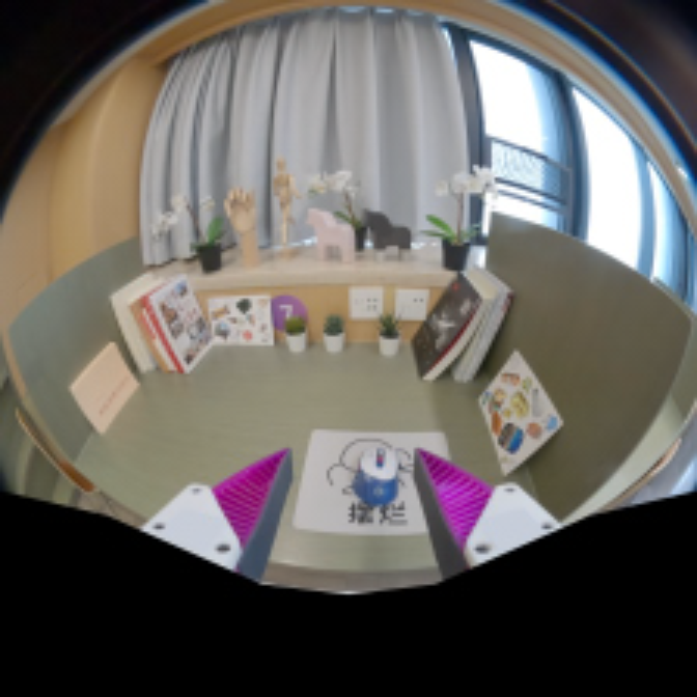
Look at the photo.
range to the point at <449, 312>:
61.5 centimeters.
the point at <247, 437> observed depth:
49.1 centimeters.
measured depth of the point at <154, 437>:
46.4 centimeters.
nearer item, the point at <266, 234> vs the point at <272, 306>:
The point at <272, 306>.
depth reading for the point at <197, 521>:
7.2 centimeters.
the point at <350, 406> z-depth:
56.6 centimeters.
distance between the point at <266, 234> and the point at <197, 521>:
106.4 centimeters.
